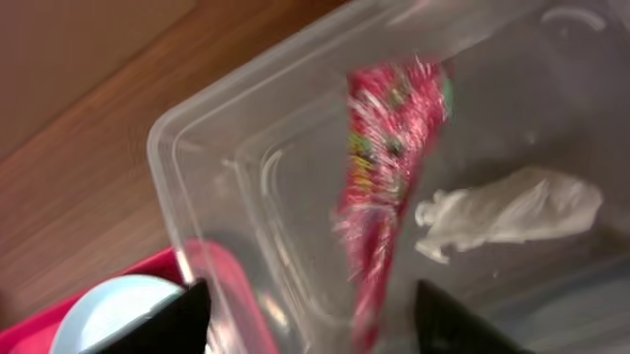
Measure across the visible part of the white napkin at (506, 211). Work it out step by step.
True size ≈ 4.2 cm
Edges: (499, 179), (513, 243)
Apparent size = √((513 − 499)² + (243 − 179)²) = 66 px
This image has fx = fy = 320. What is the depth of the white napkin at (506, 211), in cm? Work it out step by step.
Depth = focal length × true size ÷ apparent size = 320 × 4.2 ÷ 66 = 20.4 cm
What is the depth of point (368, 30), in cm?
18.4
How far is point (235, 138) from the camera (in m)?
0.26
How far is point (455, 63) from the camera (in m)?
0.24
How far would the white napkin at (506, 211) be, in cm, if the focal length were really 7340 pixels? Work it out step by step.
Depth = focal length × true size ÷ apparent size = 7340 × 4.2 ÷ 66 = 467.1 cm
